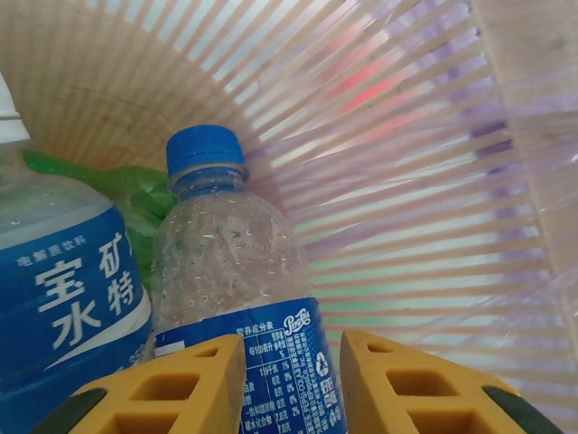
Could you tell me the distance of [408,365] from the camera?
2.78 inches

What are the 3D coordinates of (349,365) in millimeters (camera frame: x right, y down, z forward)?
(15, 34, 82)

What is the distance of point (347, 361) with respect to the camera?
0.272 feet

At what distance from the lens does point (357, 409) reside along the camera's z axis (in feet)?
0.24

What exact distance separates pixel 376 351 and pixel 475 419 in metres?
0.03

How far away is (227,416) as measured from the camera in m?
0.07

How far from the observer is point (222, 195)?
135mm

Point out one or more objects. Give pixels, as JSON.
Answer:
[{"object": "clear blue-capped bottle", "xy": [226, 262]}]

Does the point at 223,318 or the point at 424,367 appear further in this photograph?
the point at 223,318

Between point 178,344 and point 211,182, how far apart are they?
6.0 cm

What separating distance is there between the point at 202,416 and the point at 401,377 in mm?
39

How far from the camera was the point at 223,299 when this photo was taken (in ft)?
0.38

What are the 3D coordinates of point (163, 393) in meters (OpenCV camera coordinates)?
(-0.024, 0.035, 0.070)

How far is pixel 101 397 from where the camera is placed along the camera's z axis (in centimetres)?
6.1

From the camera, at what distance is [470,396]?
60 millimetres
